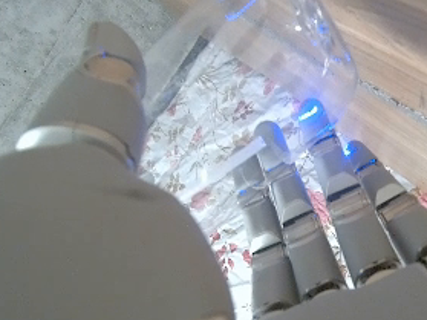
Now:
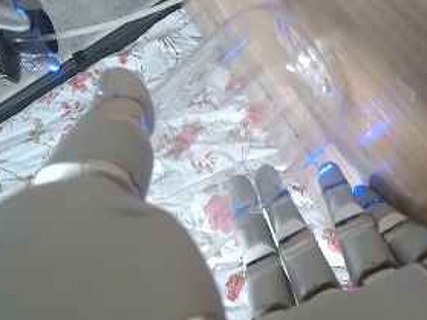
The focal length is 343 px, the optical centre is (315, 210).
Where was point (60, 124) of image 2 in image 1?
hidden
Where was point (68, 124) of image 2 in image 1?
hidden
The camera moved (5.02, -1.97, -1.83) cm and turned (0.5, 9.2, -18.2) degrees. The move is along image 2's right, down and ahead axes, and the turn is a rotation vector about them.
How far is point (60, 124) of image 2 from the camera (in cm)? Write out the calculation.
Match in image 1: hidden, so can't triangulate
Estimated depth ≈ 75.1 cm
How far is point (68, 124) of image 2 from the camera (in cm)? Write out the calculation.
Match in image 1: hidden, so can't triangulate
Estimated depth ≈ 75.1 cm
